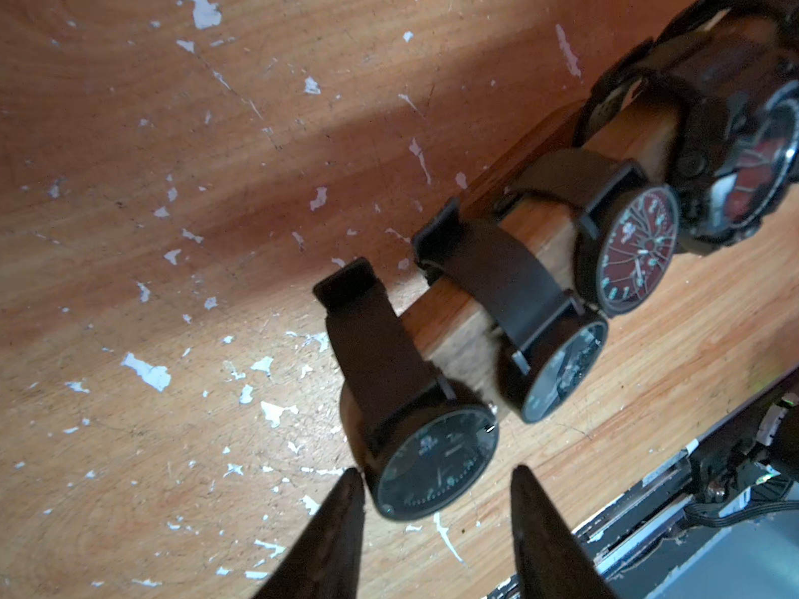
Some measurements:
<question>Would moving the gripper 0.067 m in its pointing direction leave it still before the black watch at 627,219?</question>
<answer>No.</answer>
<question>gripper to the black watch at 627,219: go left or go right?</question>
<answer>The black watch at 627,219? right.</answer>
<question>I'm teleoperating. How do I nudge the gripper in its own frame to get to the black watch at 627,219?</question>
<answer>It's 0.056 m to the right, 0.061 m up and 0.035 m forward in the gripper's frame.</answer>
